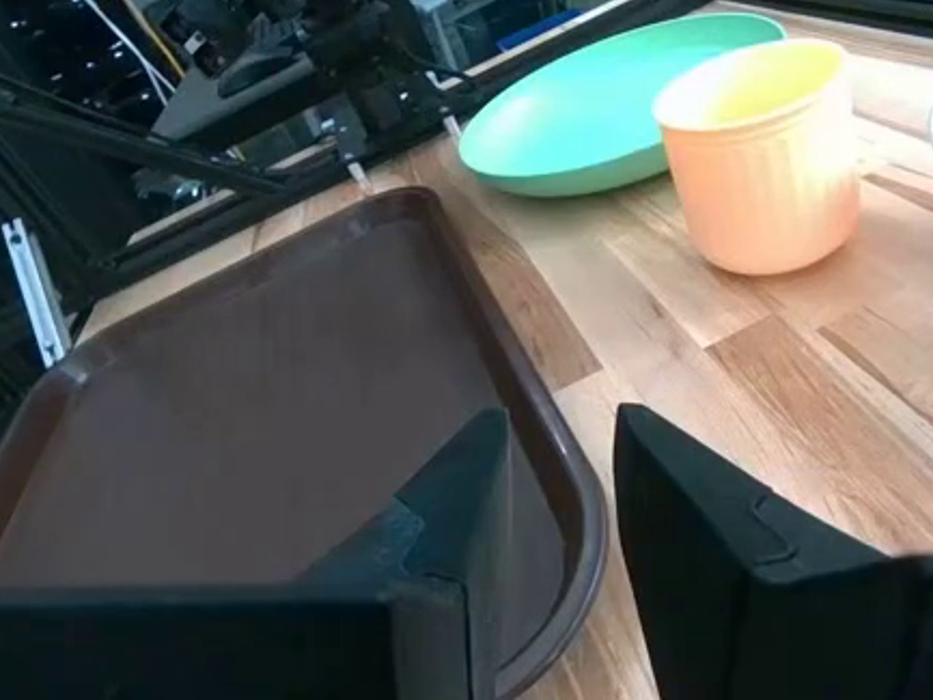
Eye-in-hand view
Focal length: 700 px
**How wide is the cup where the fingers would close on it (cm)?**
That'd be about 8.1 cm.

**The cup: how long (cm)?**
Approximately 11.4 cm.

**please estimate depth for the green plate
(Unit: cm)**
It's 58.1 cm away.

**Which one is less deep in the scene, the tray at (188, 455) or the cup?**
The cup sits closer.

